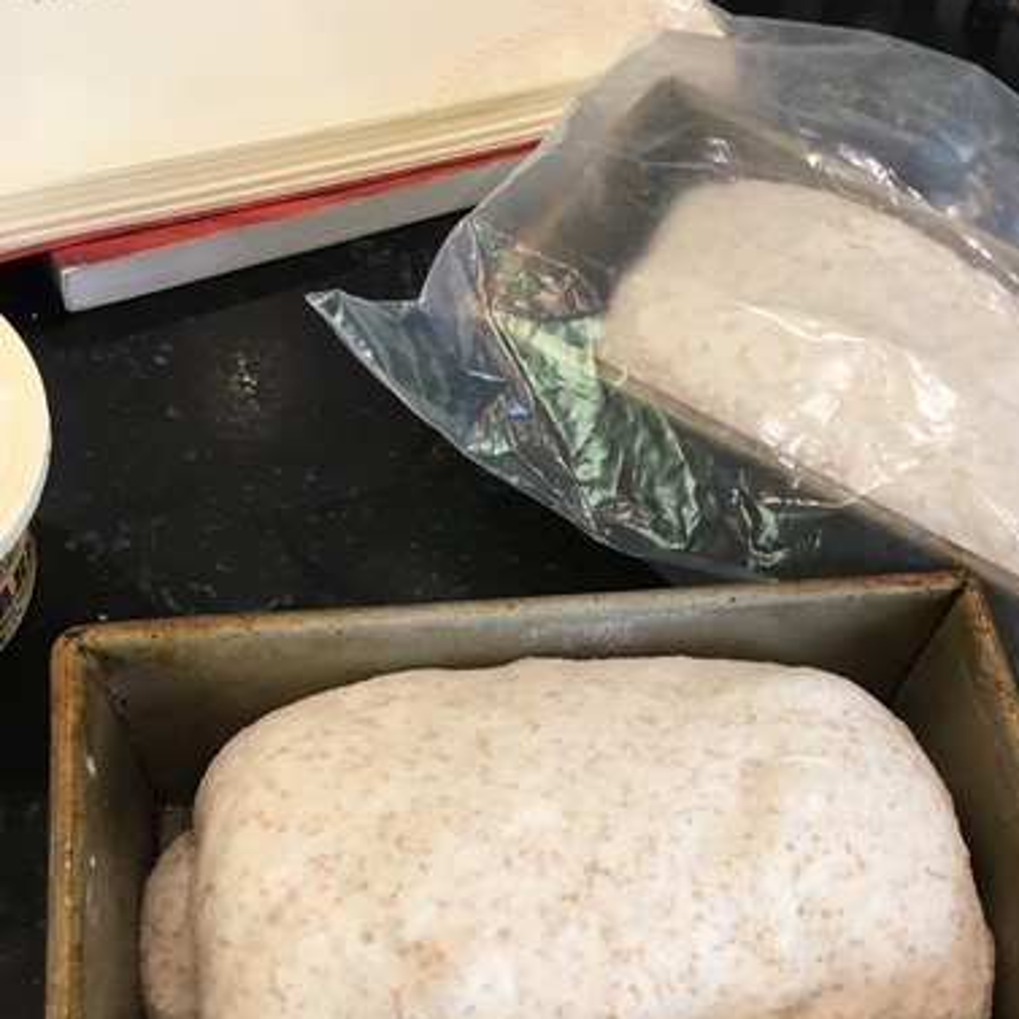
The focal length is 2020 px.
What is the depth value of the raw dough loaf at (558, 885), in cm? Just the number.
44.9
